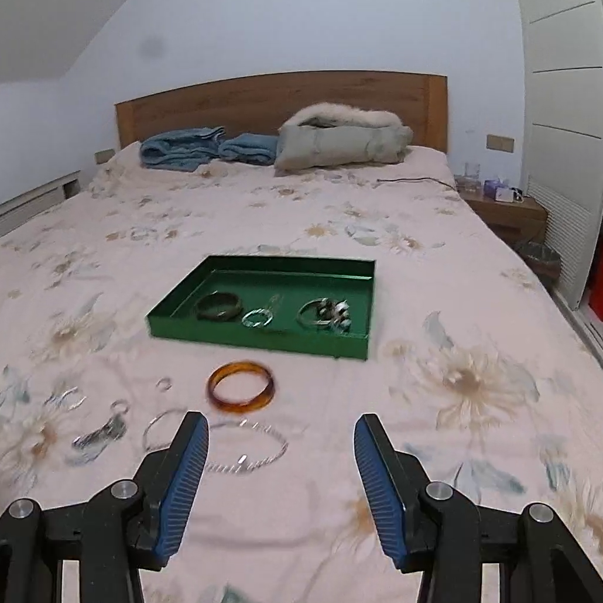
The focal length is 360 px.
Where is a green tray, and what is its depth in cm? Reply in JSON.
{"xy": [258, 277], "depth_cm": 62.2}
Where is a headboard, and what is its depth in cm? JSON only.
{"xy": [258, 103], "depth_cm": 163.6}
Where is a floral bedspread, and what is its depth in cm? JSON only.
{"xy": [280, 589], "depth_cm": 21.2}
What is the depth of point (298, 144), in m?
1.303
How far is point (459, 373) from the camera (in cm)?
37.6
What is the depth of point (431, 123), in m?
1.501
